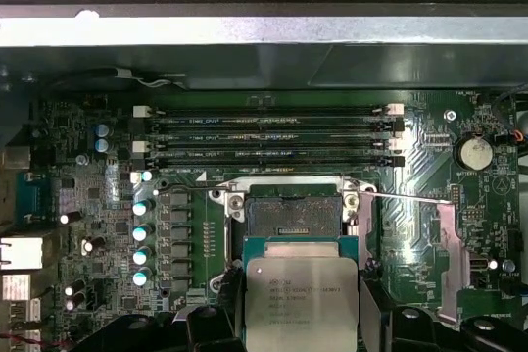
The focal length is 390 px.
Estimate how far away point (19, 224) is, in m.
0.223
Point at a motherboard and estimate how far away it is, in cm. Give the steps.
Position in the image: (156, 184)
Opposite edges: (15, 219), (518, 198)
Apparent span = sqrt((518 - 15)^2 + (219 - 198)^2) = 503 px
True span ≈ 30.6 cm
Depth = focal length * true span / apparent span = 390 * 30.6 / 503 = 23.7 cm
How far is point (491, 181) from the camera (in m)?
0.244
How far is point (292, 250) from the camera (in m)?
0.151
